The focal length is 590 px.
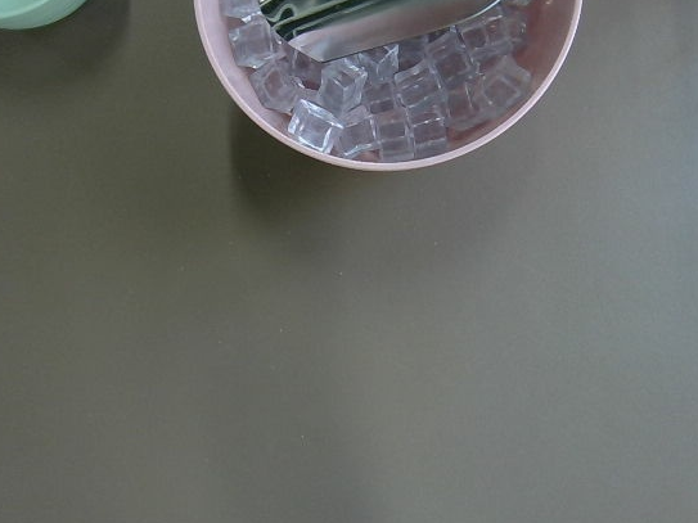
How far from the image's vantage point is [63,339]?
0.397 meters

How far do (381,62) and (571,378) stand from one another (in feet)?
0.750

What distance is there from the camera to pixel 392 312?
1.270 ft

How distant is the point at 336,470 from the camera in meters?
0.383

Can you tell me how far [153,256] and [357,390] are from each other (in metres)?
0.162

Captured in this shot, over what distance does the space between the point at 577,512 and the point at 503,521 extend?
0.047 m

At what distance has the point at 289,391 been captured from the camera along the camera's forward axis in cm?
38.7

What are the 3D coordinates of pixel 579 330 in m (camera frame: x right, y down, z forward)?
(0.148, 0.045, 0.380)

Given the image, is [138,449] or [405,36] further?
[138,449]

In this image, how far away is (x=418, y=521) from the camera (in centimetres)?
37.8

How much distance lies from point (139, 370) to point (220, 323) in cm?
6.2

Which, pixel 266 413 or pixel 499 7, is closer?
pixel 499 7

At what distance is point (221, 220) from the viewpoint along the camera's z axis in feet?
1.301

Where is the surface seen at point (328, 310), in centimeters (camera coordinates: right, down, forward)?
(-1.3, 3.2, 38.9)

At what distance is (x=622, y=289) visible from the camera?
381mm

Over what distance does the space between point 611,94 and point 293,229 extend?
8.94 inches

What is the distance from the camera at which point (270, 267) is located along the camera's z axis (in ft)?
1.289

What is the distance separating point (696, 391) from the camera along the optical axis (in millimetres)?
374

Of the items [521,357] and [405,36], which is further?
[521,357]

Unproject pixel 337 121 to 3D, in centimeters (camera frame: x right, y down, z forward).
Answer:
(-0.7, -7.9, 33.4)

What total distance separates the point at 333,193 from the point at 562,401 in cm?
19.9
